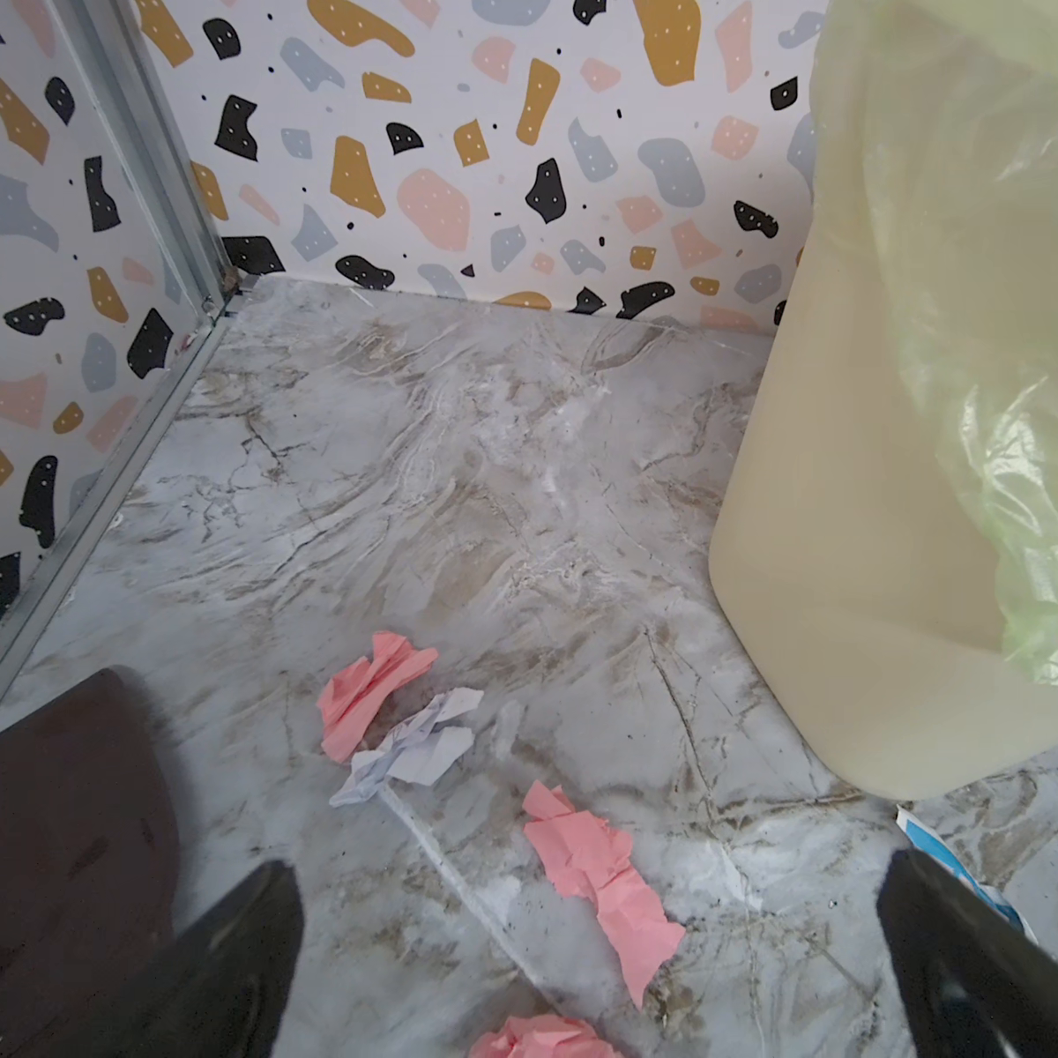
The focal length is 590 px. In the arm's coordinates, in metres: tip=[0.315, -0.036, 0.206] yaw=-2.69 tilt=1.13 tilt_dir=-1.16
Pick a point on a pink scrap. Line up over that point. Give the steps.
Pink scrap: pixel (584, 850)
Spot straight below the gripper: (539, 1000)
Gap right in the picture ≈ 0.017 m
Gap up in the picture ≈ 0.049 m
Picture right, in the arm's axes = (cos(yaw), sin(yaw)) = (cos(-2.69), sin(-2.69)) = (-0.900, -0.436)
Picture up, in the arm's axes = (-sin(yaw), cos(yaw)) = (0.436, -0.900)
Move = gap right × picture right + gap up × picture up = 0.017 × (-0.900, -0.436) + 0.049 × (0.436, -0.900) = (0.006, -0.052) m
New position = tip + move = (0.315, -0.036) + (0.006, -0.052) = (0.321, -0.088) m
Length of the move = √(0.006² + (-0.052)²) = 0.052 m
Already lined up (within 0.02 m)? 0.052 ≥ 0.02, so no
